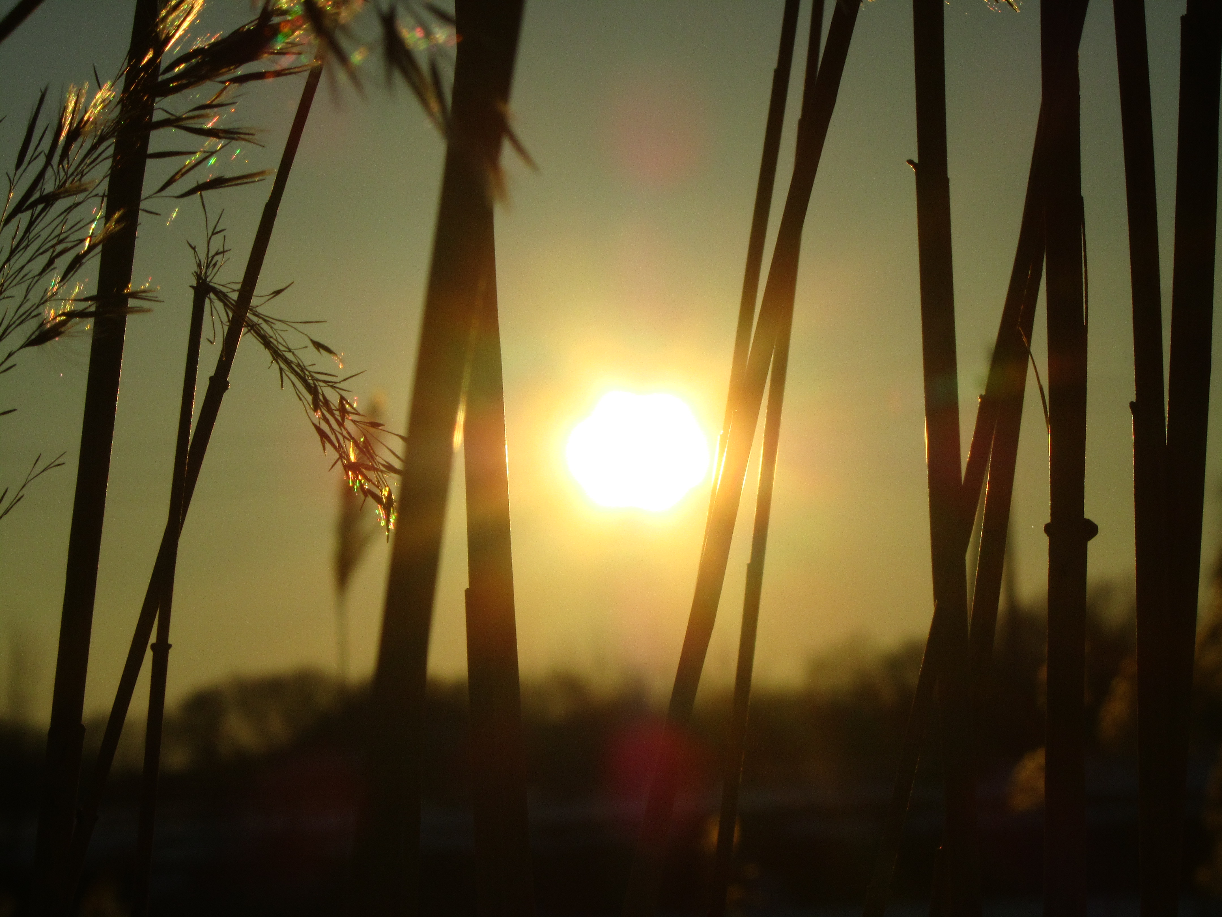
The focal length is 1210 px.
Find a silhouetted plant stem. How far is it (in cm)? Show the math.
Position in the image: (998, 481)
Opposite edges: (876, 915), (1084, 10)
Size in the image = √((1084 − 876)² + (915 − 10)²) = 929 px
Real size ≈ 17.0 cm
Distance from the camera = focal length × real size / size in the image = 1210 × 17.0 / 929 = 22.1 cm
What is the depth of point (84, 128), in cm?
21.8
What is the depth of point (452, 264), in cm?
14.7
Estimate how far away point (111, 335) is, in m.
0.226
